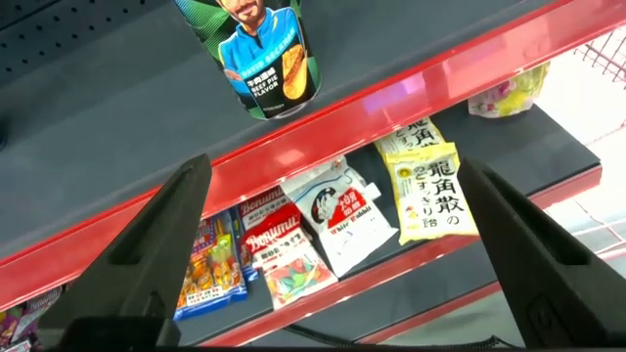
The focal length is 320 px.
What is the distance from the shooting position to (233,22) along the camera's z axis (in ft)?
0.59

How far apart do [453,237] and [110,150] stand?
0.53 meters

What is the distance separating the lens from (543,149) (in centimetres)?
59.8

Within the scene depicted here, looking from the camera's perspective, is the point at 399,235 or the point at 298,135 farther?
the point at 399,235

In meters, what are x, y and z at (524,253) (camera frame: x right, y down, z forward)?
(0.059, 0.019, 0.089)

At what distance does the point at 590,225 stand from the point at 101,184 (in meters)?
1.24

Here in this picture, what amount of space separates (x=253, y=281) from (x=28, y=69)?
18.45 inches

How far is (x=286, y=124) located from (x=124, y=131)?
0.521ft

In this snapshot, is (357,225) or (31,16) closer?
(31,16)

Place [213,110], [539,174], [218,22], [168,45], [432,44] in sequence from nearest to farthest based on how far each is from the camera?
[218,22]
[432,44]
[213,110]
[168,45]
[539,174]

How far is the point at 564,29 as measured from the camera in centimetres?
23.4

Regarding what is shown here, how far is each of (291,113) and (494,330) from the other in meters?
0.96

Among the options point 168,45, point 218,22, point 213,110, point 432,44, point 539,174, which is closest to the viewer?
point 218,22

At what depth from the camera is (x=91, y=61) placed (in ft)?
1.27

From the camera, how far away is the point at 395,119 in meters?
0.25

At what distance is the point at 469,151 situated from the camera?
63.6 cm

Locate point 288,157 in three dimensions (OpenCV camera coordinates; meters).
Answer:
(-0.020, -0.020, 0.247)

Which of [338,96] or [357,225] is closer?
[338,96]

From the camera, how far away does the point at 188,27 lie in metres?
0.36

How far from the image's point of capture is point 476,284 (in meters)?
0.86

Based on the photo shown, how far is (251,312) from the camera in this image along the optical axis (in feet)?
1.93

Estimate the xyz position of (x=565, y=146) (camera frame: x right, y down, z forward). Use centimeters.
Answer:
(46.6, -7.1, 59.0)

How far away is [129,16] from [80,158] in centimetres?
23.1
